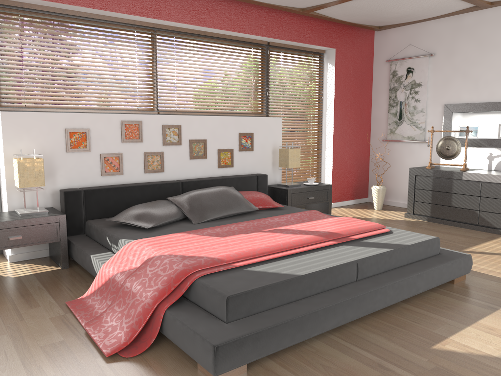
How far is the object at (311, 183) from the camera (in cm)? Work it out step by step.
Opposite edges: (303, 183), (318, 183)
True size ≈ 17.8 cm
Apparent size = 318 - 303 = 15 px
Focal length ≈ 430 px
Depth = focal length * true size / apparent size = 430 * 17.8 / 15 = 510.3 cm
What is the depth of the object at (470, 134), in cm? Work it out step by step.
Opposite edges: (459, 133), (477, 133)
True size ≈ 22.3 cm
Apparent size = 477 - 459 = 18 px
Depth = focal length * true size / apparent size = 430 * 22.3 / 18 = 532.7 cm
